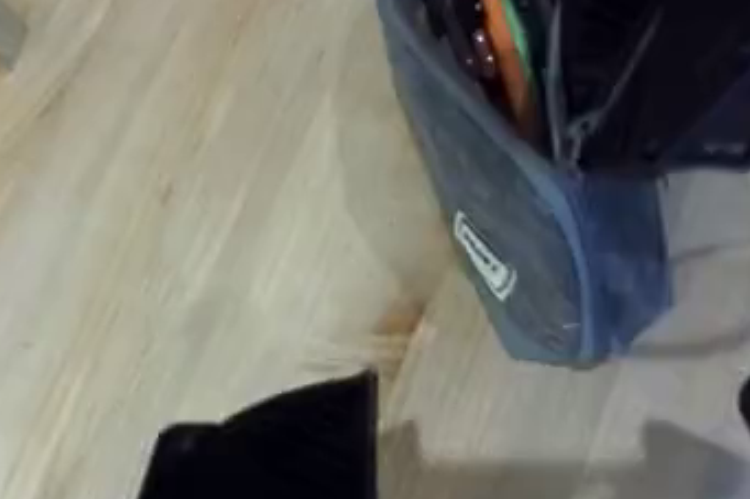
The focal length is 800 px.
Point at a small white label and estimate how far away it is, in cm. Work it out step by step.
Pixel: (498, 271)
Edge pixels: (453, 226), (511, 290)
Span in pixels = √((511 - 453)² + (290 - 226)²) = 86 px
Real span ≈ 3.6 cm
Distance = focal length × real span / span in pixels = 800 × 3.6 / 86 = 33.5 cm
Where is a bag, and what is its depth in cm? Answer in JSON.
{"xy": [555, 227], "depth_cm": 28.6}
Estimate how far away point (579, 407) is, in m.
0.35
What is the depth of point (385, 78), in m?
0.40
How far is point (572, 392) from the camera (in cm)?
35.3
